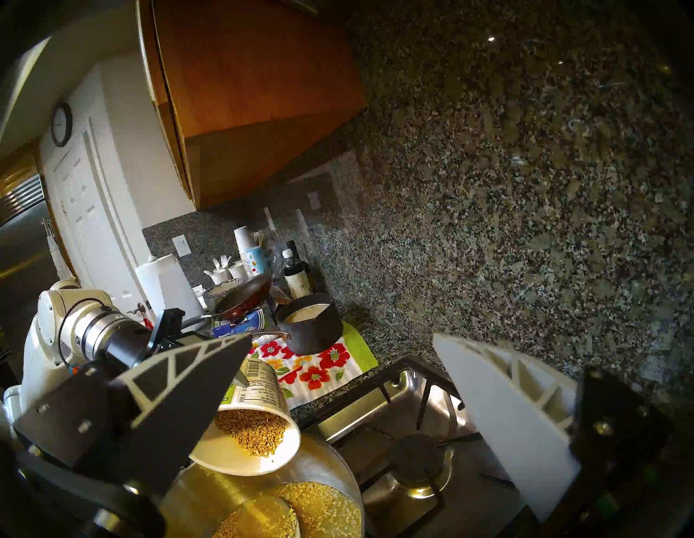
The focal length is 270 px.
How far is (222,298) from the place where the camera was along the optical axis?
0.860m

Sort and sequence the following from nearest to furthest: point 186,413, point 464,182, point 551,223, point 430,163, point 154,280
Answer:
1. point 186,413
2. point 551,223
3. point 464,182
4. point 430,163
5. point 154,280

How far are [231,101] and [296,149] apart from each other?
0.984ft

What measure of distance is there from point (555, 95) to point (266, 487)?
506 millimetres

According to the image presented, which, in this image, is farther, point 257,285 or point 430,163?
point 257,285

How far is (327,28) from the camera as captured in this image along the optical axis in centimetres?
35.8

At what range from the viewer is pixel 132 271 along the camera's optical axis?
4.824ft

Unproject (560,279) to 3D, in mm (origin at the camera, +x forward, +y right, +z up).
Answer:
(256, 235, -13)

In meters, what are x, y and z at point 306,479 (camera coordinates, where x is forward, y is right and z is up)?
(0.277, -0.042, -0.246)

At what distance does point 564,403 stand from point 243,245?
3.993 ft

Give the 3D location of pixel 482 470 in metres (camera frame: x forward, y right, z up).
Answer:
(0.256, 0.158, -0.231)

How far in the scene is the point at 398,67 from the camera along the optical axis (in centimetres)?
32.4

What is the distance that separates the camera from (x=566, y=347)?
0.887ft

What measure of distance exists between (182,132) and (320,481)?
441 mm

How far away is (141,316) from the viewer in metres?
1.563

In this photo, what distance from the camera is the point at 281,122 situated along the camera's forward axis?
363mm

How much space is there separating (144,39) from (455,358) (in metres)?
0.475

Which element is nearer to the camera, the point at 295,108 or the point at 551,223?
the point at 551,223

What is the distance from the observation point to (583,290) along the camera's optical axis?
0.235 metres

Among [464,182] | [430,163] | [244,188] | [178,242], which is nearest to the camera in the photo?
[464,182]

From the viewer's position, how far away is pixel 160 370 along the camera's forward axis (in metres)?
0.070

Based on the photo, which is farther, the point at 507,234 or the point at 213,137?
the point at 213,137

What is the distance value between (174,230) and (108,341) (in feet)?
4.434
